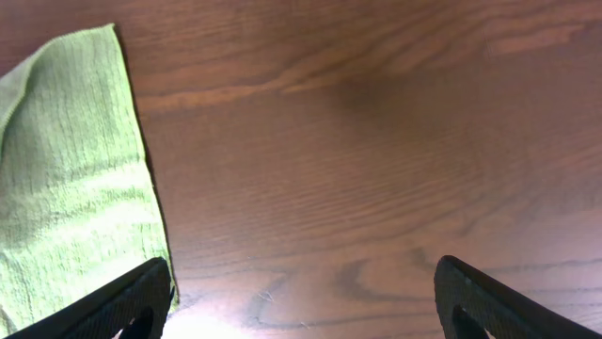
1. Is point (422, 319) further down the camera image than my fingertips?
yes
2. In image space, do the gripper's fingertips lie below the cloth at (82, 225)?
yes
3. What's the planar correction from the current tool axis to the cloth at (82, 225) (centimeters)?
21.0 cm to the left, 10.1 cm down
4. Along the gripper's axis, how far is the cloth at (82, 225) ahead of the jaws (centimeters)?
17.0 cm
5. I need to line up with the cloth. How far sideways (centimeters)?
21.0 cm to the left
